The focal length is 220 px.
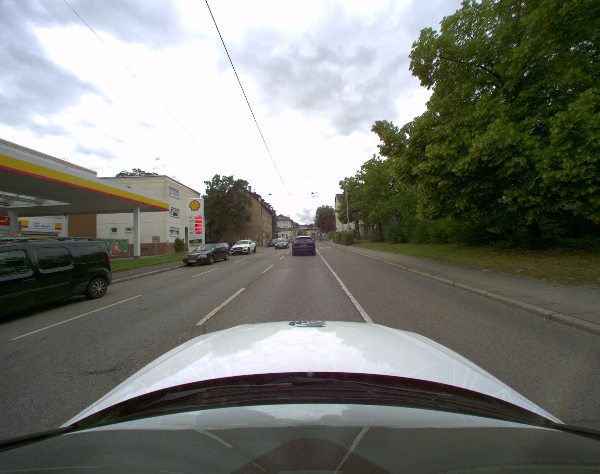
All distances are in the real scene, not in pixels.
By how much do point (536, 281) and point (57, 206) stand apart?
89.2 feet

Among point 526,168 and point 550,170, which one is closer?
point 550,170

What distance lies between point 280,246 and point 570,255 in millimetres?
28850

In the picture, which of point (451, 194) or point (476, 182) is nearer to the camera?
point (476, 182)

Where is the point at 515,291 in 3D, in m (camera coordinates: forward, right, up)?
(5.20, 4.90, -1.27)

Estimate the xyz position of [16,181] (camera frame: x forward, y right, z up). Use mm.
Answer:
(11419, -14634, 2729)

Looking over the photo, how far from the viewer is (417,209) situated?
43.5ft

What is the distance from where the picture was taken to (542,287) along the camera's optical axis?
5.32 metres

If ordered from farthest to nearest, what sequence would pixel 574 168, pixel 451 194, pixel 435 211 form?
pixel 435 211
pixel 451 194
pixel 574 168

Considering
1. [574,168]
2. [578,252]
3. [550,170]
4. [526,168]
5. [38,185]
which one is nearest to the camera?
[574,168]

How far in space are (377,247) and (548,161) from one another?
1479 centimetres

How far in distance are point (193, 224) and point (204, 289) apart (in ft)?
63.6

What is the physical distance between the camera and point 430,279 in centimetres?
743

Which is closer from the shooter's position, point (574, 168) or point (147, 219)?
point (574, 168)

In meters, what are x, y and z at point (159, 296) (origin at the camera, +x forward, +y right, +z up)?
(6.61, -4.28, -1.76)

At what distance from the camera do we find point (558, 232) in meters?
10.3

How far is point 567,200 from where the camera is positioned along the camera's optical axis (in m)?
6.34

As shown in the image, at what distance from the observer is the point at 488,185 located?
7.89m

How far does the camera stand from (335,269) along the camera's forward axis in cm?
1035

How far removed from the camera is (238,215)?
158 ft

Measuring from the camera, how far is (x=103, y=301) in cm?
643

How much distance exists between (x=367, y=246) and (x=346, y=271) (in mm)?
15421

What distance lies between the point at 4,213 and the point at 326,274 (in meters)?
28.7
